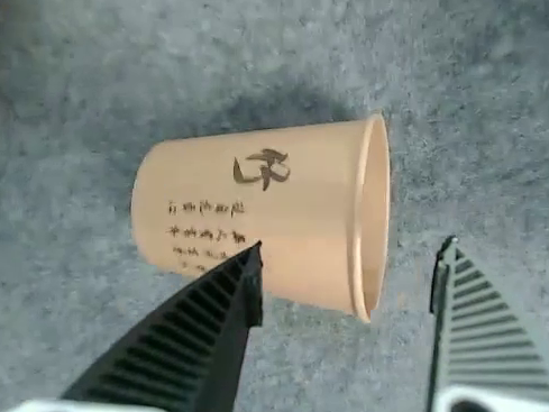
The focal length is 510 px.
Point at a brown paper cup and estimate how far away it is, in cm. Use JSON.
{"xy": [303, 190], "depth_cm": 15.9}
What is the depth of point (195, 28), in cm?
22.6
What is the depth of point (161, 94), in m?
0.232
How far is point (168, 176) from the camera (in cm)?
18.5
